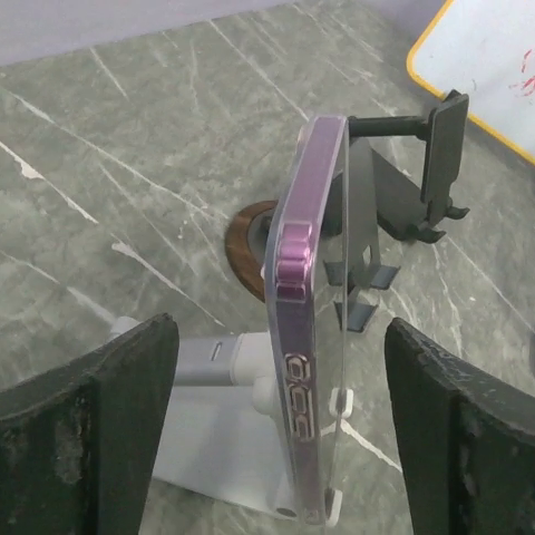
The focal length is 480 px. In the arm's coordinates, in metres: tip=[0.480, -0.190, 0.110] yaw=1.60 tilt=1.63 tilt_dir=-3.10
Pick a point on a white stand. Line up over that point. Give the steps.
White stand: at (220, 456)
Spot straight below the gripper: (280, 327)
Offset right in the picture ≈ 0.005 m (measured in the arm's xy plane; from this camera angle, the point appears left of the landing spot)
Offset up in the picture ≈ -0.003 m
Picture right, in the arm's axes = (cos(yaw), sin(yaw)) = (cos(1.60), sin(1.60)) = (-0.029, 1.000)
Picture up, in the arm's axes = (-sin(yaw), cos(yaw)) = (-1.000, -0.029)
Move = offset right × picture right + offset up × picture up = 0.005 × (-0.029, 1.000) + (-0.003) × (-1.000, -0.029) = (0.003, 0.005) m
New position = tip + move = (0.480, -0.190) + (0.003, 0.005) = (0.483, -0.185) m
Length of the move = √(0.003² + 0.005²) = 0.006 m
Already lined up (within 0.02 m)? 0.006 < 0.02, so yes
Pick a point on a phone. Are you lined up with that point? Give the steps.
Phone: at (309, 329)
Spot straight below the gripper: (280, 327)
Offset right in the picture ≈ -0.004 m
Offset up in the picture ≈ -0.025 m
Picture right, in the arm's axes = (cos(yaw), sin(yaw)) = (cos(1.60), sin(1.60)) = (-0.029, 1.000)
Picture up, in the arm's axes = (-sin(yaw), cos(yaw)) = (-1.000, -0.029)
Move = offset right × picture right + offset up × picture up = -0.004 × (-0.029, 1.000) + (-0.025) × (-1.000, -0.029) = (0.025, -0.003) m
New position = tip + move = (0.480, -0.190) + (0.025, -0.003) = (0.505, -0.193) m
Length of the move = √(0.025² + (-0.003)²) = 0.025 m
Lined up (within 0.02 m)? 0.025 ≥ 0.02, so no
